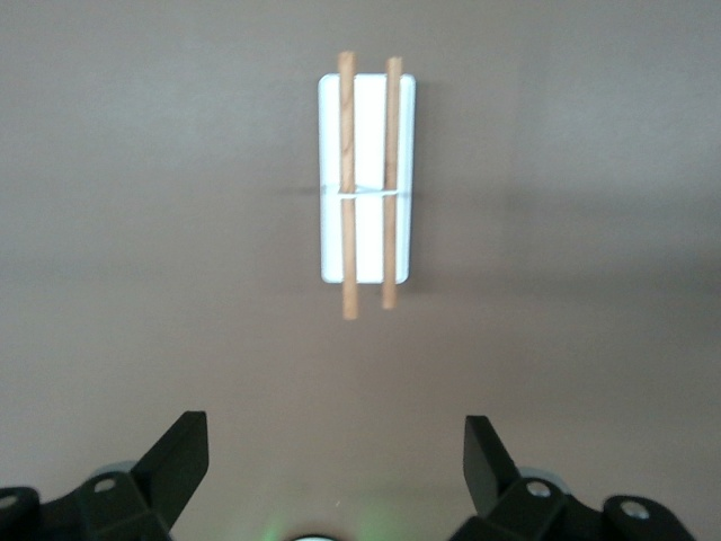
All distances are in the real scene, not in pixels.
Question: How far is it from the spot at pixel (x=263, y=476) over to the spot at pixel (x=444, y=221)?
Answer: Close to 17.5 in.

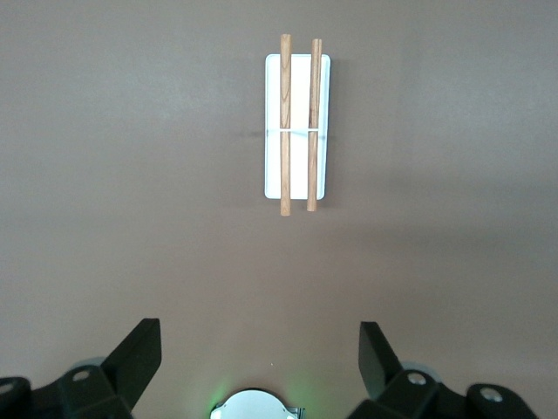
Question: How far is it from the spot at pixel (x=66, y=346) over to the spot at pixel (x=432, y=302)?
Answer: Close to 29.4 in.

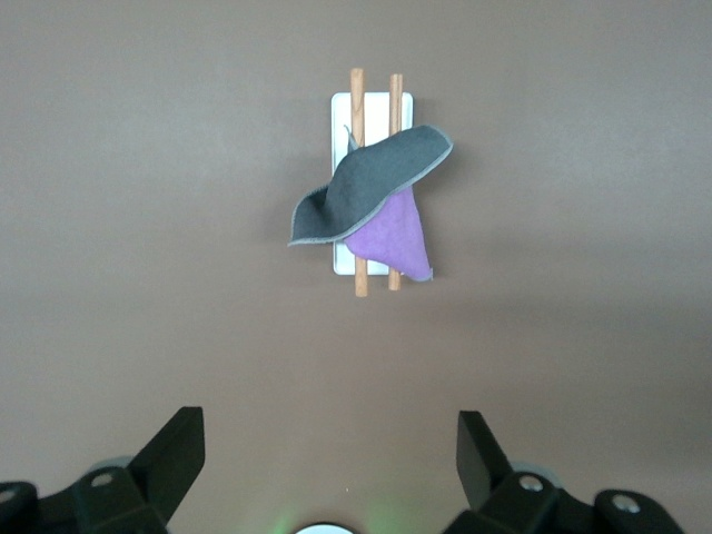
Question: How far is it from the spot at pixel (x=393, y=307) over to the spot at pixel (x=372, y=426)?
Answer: Close to 7.5 in.

